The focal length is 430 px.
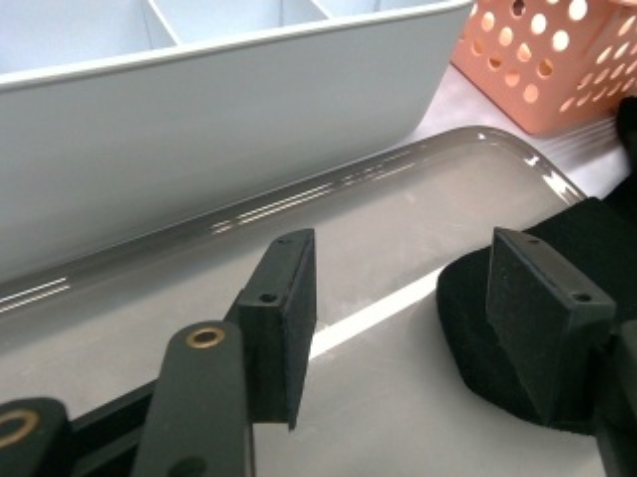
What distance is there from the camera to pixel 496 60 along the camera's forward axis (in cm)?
23.9

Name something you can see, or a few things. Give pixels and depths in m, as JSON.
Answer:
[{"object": "tray", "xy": [235, 213], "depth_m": 0.180}]

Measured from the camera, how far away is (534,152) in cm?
22.0

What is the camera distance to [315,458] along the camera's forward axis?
132 millimetres

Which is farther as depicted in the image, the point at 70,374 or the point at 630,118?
the point at 630,118

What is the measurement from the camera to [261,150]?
163 millimetres

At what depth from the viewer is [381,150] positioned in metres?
0.210

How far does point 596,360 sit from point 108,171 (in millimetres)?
133

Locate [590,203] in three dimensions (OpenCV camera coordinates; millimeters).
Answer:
(134, -17, 201)

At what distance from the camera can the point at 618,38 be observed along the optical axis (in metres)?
0.190

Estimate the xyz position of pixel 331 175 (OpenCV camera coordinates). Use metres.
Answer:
(0.006, -0.029, 0.198)

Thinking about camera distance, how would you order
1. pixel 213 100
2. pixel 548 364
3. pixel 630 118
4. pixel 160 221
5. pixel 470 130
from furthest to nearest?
pixel 630 118 > pixel 470 130 > pixel 160 221 > pixel 213 100 > pixel 548 364

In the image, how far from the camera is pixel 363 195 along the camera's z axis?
19.6 cm

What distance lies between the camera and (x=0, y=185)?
12.0cm

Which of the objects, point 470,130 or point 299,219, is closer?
point 299,219

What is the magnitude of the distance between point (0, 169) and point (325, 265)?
0.341 feet

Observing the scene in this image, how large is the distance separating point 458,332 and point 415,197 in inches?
2.75

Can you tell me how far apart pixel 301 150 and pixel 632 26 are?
0.165 m
